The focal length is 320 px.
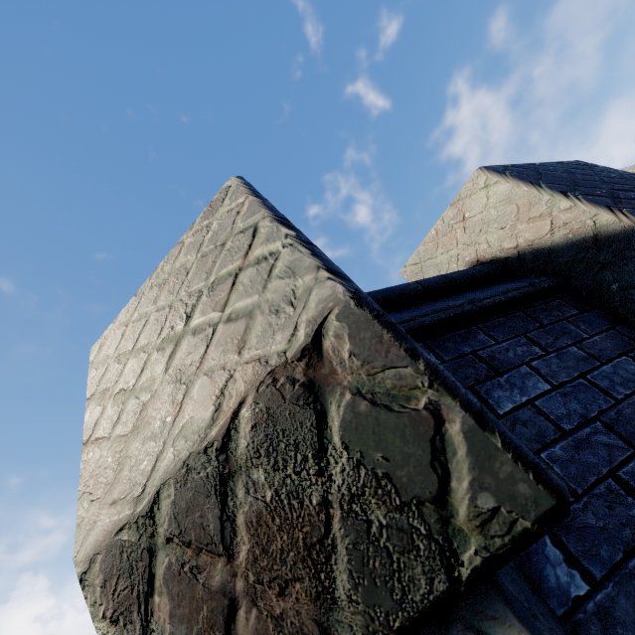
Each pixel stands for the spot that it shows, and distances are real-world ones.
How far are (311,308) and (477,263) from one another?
217 centimetres

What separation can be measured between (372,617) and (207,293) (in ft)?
3.70

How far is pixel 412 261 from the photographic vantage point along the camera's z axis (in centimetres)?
325

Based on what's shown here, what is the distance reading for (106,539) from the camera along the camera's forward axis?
3.47 ft

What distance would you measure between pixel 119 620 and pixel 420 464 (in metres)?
1.07

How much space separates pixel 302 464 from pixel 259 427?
0.16 meters

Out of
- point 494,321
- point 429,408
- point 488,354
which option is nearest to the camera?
point 429,408

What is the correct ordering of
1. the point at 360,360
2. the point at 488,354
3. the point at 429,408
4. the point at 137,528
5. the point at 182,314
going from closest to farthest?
the point at 429,408
the point at 360,360
the point at 137,528
the point at 182,314
the point at 488,354

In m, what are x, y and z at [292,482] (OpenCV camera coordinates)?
(-0.07, 0.44, 0.84)

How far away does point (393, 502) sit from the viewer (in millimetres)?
743

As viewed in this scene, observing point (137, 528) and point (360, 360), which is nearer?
point (360, 360)

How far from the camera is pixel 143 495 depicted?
1.03 m

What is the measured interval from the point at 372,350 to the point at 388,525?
41 centimetres

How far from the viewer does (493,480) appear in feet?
2.22

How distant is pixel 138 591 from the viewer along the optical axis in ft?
3.20

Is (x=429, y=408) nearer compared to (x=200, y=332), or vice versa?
(x=429, y=408)

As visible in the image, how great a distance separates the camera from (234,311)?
1130 mm

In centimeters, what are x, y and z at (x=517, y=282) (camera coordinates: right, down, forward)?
(128, -22, 204)

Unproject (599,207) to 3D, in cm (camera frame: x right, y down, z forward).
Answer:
(161, -63, 181)

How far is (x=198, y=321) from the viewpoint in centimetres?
125

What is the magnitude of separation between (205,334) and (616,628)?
1403 millimetres

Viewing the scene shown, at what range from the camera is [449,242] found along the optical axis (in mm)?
2776

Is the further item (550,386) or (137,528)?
(550,386)
